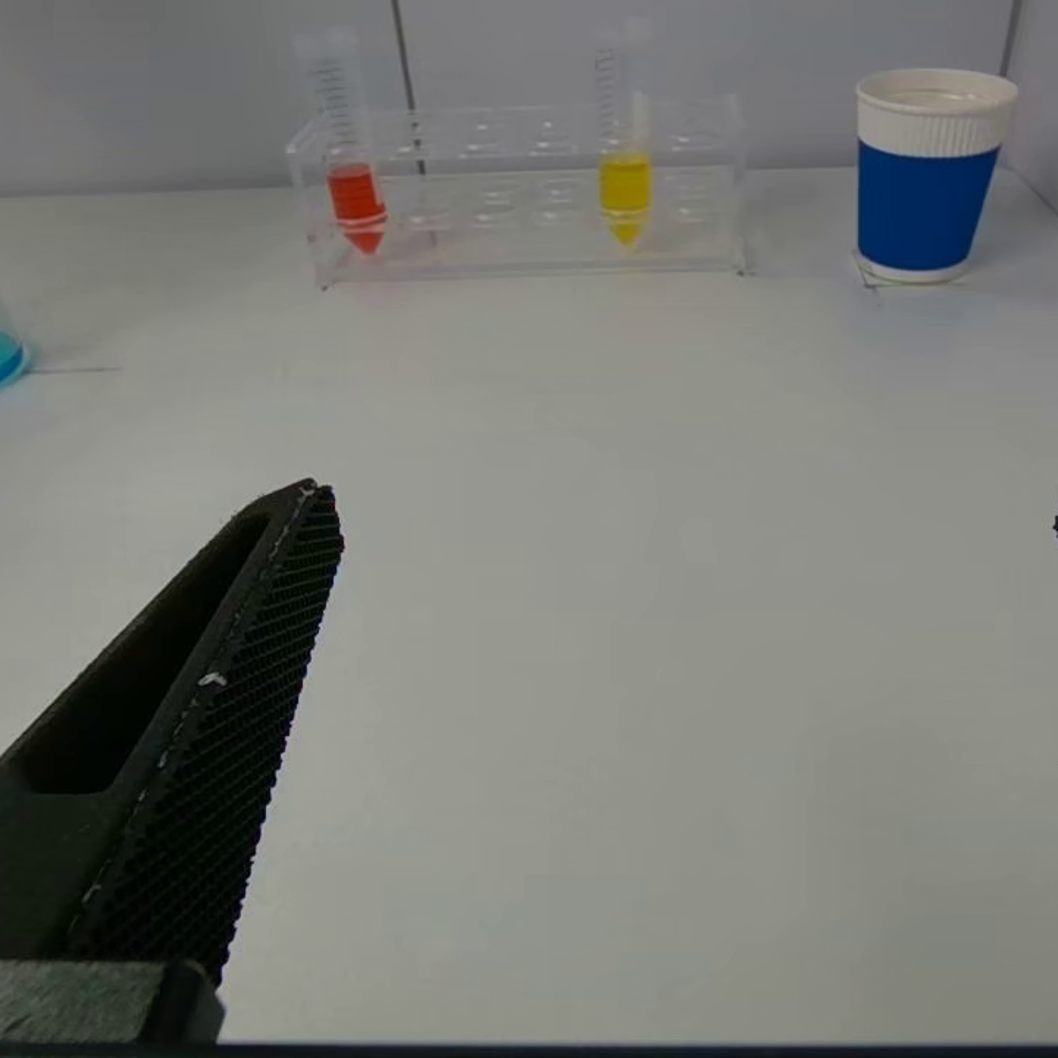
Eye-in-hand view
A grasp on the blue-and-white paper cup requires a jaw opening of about 6 cm.
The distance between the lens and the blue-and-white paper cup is 44 cm.
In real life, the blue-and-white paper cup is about 11 cm long.
